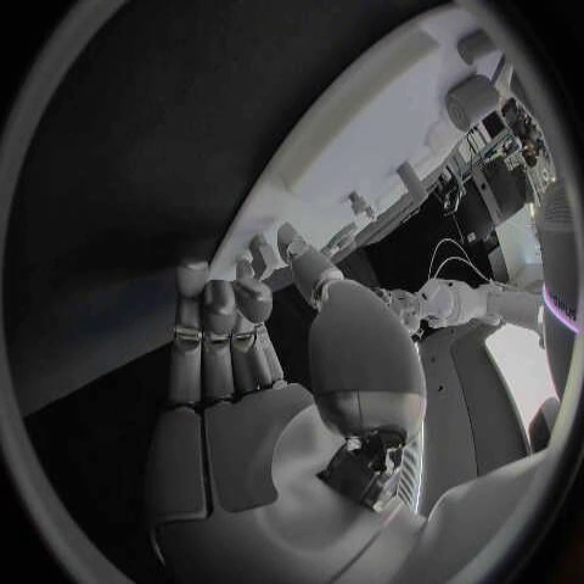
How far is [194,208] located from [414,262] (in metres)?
3.58

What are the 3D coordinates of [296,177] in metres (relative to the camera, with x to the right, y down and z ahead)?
(0.005, -0.047, 0.077)

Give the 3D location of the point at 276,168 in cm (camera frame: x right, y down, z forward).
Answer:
(-0.6, -5.4, 8.1)

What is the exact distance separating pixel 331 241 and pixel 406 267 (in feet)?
11.15

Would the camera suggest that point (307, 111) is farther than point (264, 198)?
No

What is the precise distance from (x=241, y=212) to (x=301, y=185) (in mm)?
41

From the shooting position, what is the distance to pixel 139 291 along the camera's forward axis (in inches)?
3.77

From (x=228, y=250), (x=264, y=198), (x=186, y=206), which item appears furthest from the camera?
(x=228, y=250)

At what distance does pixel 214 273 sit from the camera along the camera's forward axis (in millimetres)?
138

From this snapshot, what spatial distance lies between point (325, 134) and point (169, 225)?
8.9cm

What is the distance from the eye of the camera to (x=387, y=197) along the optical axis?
0.724ft

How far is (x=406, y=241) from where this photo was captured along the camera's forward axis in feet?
8.66

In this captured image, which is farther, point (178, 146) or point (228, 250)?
point (228, 250)

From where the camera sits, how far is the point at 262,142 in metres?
0.07

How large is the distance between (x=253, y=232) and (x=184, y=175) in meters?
0.07

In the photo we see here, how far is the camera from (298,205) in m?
0.12

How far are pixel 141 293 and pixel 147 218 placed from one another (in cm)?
6.6

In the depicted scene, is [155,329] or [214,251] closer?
[214,251]

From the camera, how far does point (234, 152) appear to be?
2.60 inches

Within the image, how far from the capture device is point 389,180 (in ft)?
0.49

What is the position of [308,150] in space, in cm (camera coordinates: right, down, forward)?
(1.1, -5.6, 6.9)

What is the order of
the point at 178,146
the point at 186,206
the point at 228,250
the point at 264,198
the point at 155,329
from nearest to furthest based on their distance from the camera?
the point at 178,146, the point at 186,206, the point at 264,198, the point at 228,250, the point at 155,329

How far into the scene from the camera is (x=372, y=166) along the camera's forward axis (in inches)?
4.00
